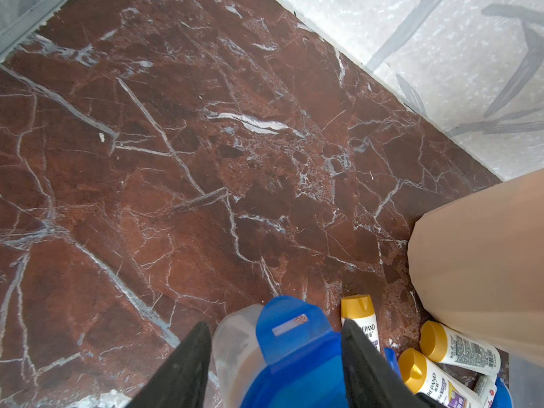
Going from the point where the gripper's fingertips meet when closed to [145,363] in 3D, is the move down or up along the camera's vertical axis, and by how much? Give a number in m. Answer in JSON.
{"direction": "down", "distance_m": 0.077}

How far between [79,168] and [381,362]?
10.29 inches

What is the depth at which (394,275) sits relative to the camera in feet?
1.005

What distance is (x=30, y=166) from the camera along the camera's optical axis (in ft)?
0.645

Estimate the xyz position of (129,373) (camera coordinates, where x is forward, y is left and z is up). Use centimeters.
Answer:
(19.1, 11.8, -13.1)

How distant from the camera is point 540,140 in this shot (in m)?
0.395

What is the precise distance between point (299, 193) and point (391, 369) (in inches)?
8.70

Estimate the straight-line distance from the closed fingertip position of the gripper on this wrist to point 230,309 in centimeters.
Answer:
14.7

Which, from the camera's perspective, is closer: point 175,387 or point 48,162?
point 175,387

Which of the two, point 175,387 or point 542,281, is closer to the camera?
point 175,387

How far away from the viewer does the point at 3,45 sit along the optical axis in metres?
0.209

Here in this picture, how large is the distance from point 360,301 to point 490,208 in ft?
0.525

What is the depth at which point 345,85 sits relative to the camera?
351 mm

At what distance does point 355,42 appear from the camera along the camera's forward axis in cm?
37.5

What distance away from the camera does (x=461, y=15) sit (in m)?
0.304

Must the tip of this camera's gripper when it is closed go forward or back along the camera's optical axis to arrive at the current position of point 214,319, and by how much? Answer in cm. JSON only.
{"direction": "forward", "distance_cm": 12.6}

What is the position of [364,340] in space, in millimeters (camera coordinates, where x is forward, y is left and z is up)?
(80, -33, -45)

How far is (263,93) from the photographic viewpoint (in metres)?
0.294

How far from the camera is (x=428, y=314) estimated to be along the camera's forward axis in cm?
31.3

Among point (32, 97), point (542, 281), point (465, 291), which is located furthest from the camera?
point (465, 291)

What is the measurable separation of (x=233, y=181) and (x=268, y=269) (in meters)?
0.099

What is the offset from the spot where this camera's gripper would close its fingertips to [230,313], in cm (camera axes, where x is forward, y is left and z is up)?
(13.0, 4.2, -5.1)

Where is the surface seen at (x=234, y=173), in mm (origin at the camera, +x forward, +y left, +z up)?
(258, 42, 32)

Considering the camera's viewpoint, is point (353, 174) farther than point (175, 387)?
Yes

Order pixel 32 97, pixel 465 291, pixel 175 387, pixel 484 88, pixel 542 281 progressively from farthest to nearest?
pixel 484 88
pixel 465 291
pixel 32 97
pixel 542 281
pixel 175 387

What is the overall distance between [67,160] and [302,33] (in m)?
0.334

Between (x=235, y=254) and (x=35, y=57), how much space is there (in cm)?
25.6
